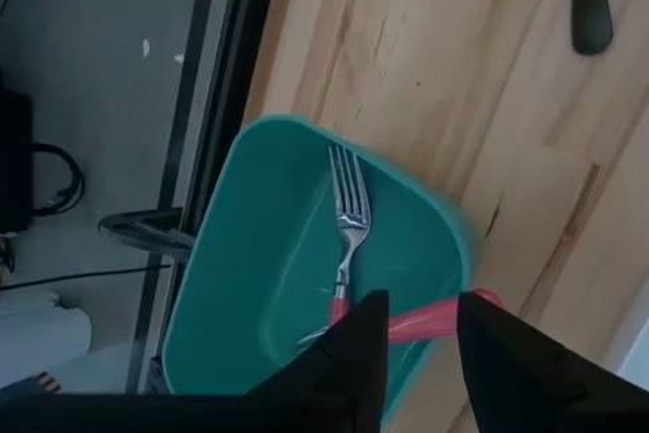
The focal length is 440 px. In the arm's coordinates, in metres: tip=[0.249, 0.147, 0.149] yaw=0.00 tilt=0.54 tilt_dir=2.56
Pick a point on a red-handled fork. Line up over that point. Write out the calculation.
Red-handled fork: pixel (345, 208)
Where the gripper would land: (535, 257)
Gap right in the image ~ -0.120 m
Gap up in the image ~ 0.029 m
Image right, in the arm's axes = (cos(yaw), sin(yaw)) = (cos(0.00), sin(0.00)) = (1.000, 0.000)
Image up, in the arm's axes = (-sin(yaw), cos(yaw)) = (0.000, 1.000)
Move = gap right * image right + gap up * image up = -0.120 * (1.000, 0.000) + 0.029 * (0.000, 1.000) = (-0.120, 0.029) m
Goal = tip + move = (0.249, 0.147) + (-0.120, 0.029) = (0.129, 0.176) m
Length of the move = sqrt((-0.120)**2 + 0.029**2) = 0.123 m
Lined up before moving (within 0.02 m)? 0.123 >= 0.02, so no
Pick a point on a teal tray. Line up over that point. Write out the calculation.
Teal tray: pixel (266, 264)
Where the gripper would land: (535, 257)
Gap right in the image ~ -0.178 m
Gap up in the image ~ -0.009 m
Image right, in the arm's axes = (cos(yaw), sin(yaw)) = (cos(0.00), sin(0.00)) = (1.000, 0.000)
Image up, in the arm's axes = (-sin(yaw), cos(yaw)) = (0.000, 1.000)
Move = gap right * image right + gap up * image up = -0.178 * (1.000, 0.000) + (-0.009) * (0.000, 1.000) = (-0.178, -0.009) m
Goal = tip + move = (0.249, 0.147) + (-0.178, -0.009) = (0.071, 0.138) m
Length of the move = sqrt((-0.178)**2 + (-0.009)**2) = 0.178 m
Lined up before moving (within 0.02 m)? 0.178 >= 0.02, so no
